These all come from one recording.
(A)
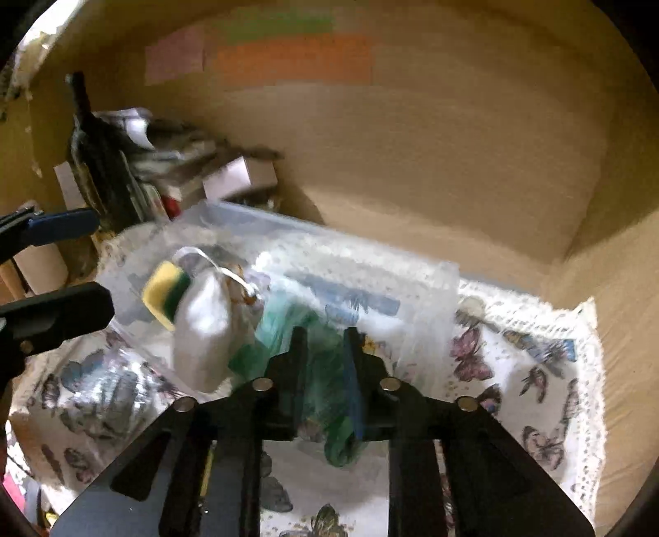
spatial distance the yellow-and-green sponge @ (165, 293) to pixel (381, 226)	27.0 cm
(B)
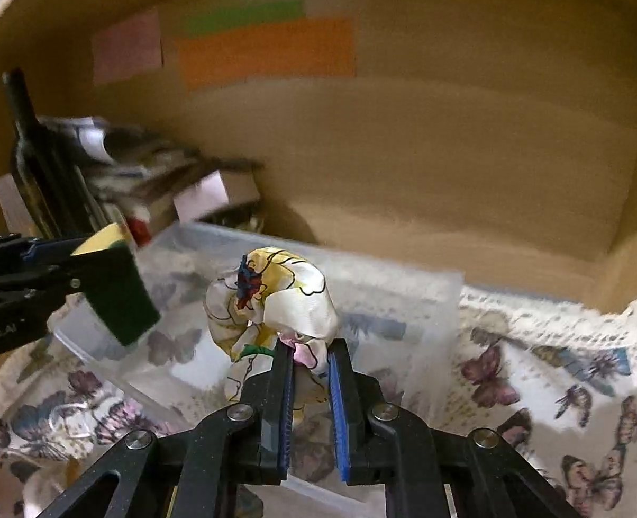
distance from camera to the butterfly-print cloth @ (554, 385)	18.9 cm
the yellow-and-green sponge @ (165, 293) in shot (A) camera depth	16.3 cm
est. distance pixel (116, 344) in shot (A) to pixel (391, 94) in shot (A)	39.1 cm
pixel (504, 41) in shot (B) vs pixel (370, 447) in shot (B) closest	pixel (370, 447) in shot (B)
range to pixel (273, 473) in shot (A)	13.3 cm
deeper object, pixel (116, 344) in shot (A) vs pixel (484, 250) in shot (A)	pixel (484, 250) in shot (A)
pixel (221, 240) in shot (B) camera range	28.3 cm
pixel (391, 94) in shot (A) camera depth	22.0 cm
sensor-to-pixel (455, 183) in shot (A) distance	25.9 cm
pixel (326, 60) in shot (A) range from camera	21.2 cm
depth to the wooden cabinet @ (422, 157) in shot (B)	30.7 cm
